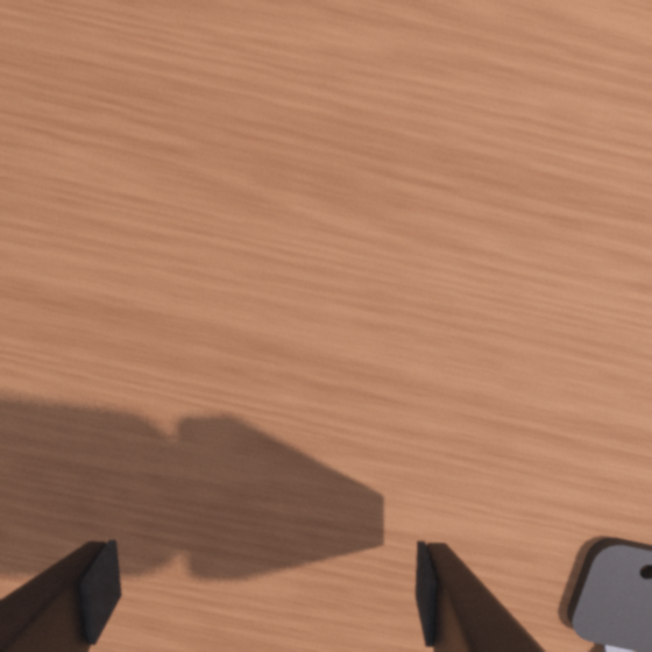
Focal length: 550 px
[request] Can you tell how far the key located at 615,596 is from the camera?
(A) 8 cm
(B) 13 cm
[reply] B
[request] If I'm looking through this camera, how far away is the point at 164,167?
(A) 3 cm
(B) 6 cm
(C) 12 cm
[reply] C
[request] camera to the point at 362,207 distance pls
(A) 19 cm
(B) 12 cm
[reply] B
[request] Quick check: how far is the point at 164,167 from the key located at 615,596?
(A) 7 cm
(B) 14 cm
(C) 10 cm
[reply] B
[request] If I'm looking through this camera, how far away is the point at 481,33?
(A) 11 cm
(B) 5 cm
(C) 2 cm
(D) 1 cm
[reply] A
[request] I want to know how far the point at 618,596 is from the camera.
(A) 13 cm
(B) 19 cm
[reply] A
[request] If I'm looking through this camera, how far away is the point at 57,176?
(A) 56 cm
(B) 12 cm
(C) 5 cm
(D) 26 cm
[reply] B
